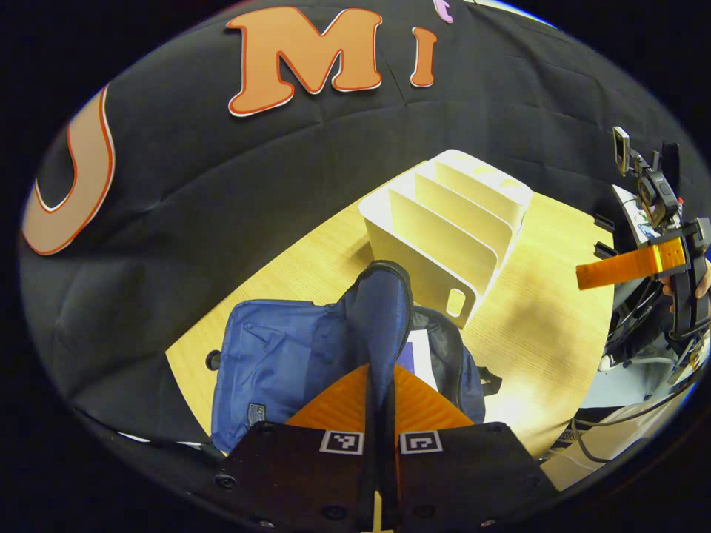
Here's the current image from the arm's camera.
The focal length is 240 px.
the point at x=349, y=380 observed depth: 114 mm.
the point at x=188, y=301 observed depth: 475 mm.
the point at x=506, y=202 observed depth: 420 mm.
the point at x=245, y=332 observed depth: 362 mm.
